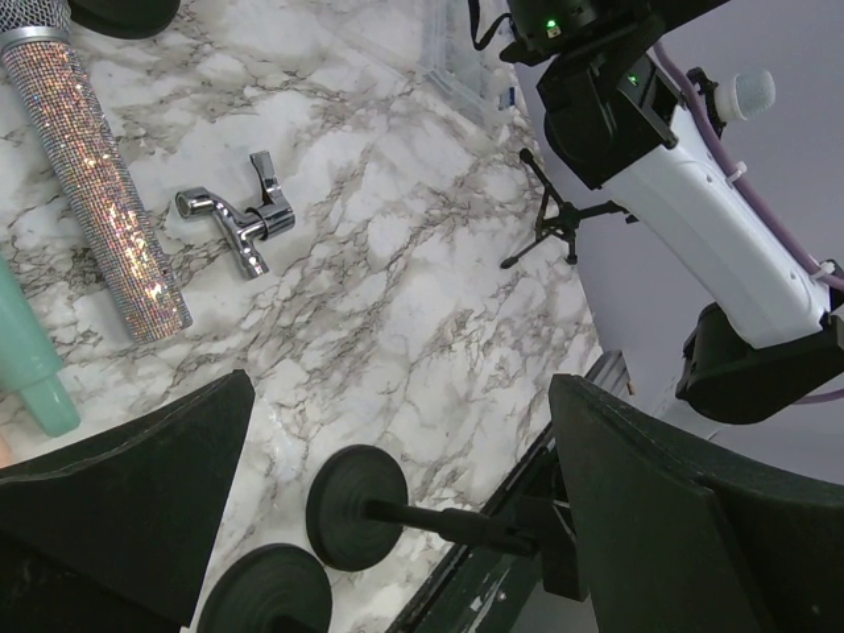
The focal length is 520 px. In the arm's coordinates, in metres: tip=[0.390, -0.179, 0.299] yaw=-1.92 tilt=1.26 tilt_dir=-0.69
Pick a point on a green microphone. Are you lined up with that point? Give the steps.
Green microphone: at (30, 363)
Where the gripper would land, going straight down: (109, 420)
Error right in the picture ≈ -0.052 m
Error up in the picture ≈ 0.028 m
Picture right, in the arm's axes = (cos(yaw), sin(yaw)) = (cos(-1.92), sin(-1.92)) = (-0.342, -0.940)
Picture up, in the arm's axes = (-sin(yaw), cos(yaw)) = (0.940, -0.342)
Move = error right · picture right + error up · picture up = -0.052 · (-0.342, -0.940) + 0.028 · (0.940, -0.342) = (0.044, 0.039) m
Target = tip + move = (0.390, -0.179) + (0.044, 0.039) = (0.434, -0.140) m
Distance to move = √(0.044² + 0.039²) = 0.059 m
Lined up (within 0.02 m)? 0.059 ≥ 0.02, so no
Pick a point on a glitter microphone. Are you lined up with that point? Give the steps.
Glitter microphone: at (48, 75)
Where the gripper would land, going straight down: (109, 420)
Error right in the picture ≈ -0.071 m
Error up in the picture ≈ 0.195 m
Picture right, in the arm's axes = (cos(yaw), sin(yaw)) = (cos(-1.92), sin(-1.92)) = (-0.342, -0.940)
Picture up, in the arm's axes = (-sin(yaw), cos(yaw)) = (0.940, -0.342)
Move = error right · picture right + error up · picture up = -0.071 · (-0.342, -0.940) + 0.195 · (0.940, -0.342) = (0.208, 0.000) m
Target = tip + move = (0.390, -0.179) + (0.208, 0.000) = (0.598, -0.179) m
Distance to move = √(0.208² + 0.000²) = 0.208 m
Lined up (within 0.02 m)? 0.208 ≥ 0.02, so no
